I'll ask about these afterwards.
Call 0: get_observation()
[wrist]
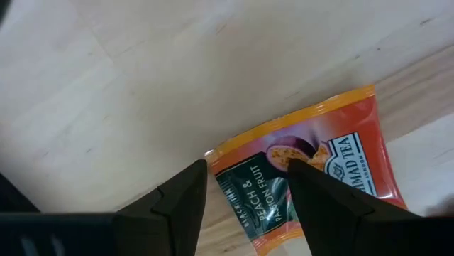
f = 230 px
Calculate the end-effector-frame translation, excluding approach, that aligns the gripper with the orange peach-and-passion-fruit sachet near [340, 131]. 1.5in right; 0.8in up
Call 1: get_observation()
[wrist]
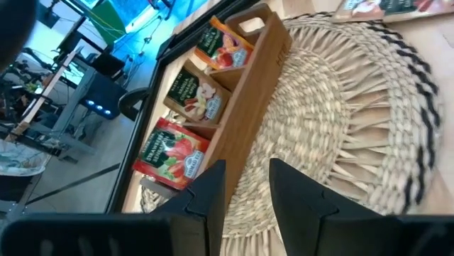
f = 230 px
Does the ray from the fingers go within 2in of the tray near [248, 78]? yes
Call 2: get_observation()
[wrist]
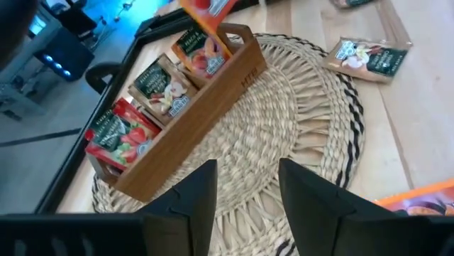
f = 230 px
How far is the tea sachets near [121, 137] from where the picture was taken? 10.9in
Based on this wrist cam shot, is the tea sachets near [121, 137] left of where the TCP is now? yes
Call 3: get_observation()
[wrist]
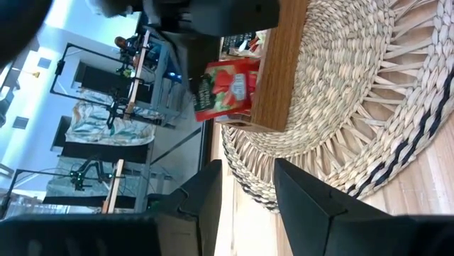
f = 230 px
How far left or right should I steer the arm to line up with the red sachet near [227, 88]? 0.5in left
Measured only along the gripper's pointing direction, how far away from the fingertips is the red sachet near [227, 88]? 7.0in
